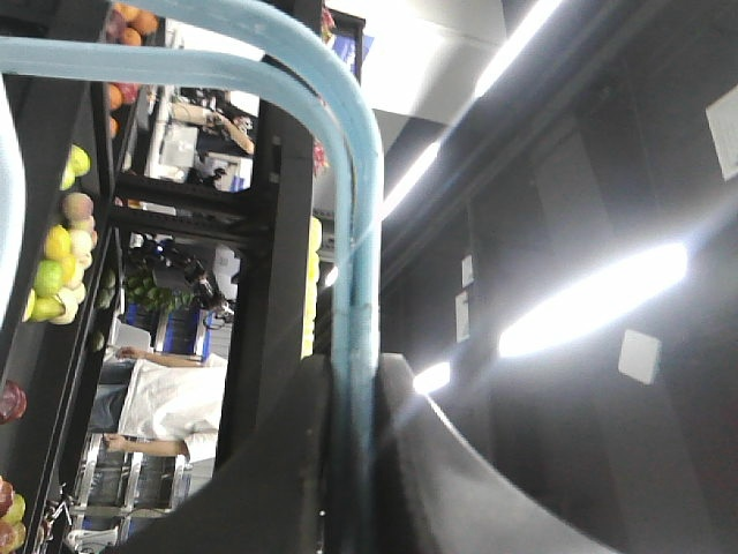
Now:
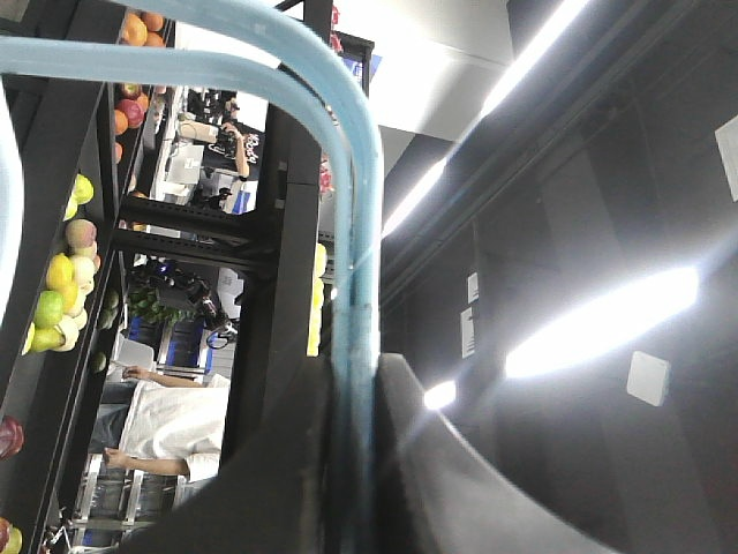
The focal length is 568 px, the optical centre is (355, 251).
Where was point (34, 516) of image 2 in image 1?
[35, 487]
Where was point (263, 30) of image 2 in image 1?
moved
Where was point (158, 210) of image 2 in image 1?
[154, 187]
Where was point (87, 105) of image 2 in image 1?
hidden
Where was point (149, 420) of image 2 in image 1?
[148, 401]
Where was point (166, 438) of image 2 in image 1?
[165, 417]
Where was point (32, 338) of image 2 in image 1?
[33, 307]
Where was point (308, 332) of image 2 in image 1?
[304, 309]
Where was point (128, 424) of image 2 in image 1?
[127, 403]
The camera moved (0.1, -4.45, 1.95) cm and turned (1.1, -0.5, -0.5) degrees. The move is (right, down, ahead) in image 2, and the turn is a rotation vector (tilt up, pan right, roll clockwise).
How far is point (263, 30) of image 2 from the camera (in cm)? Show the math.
Same point in image 1: it moved, so can't triangulate
Depth ~ 11.0 cm
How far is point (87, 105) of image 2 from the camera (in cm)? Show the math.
Same point in image 1: hidden, so can't triangulate
Depth ~ 120.1 cm
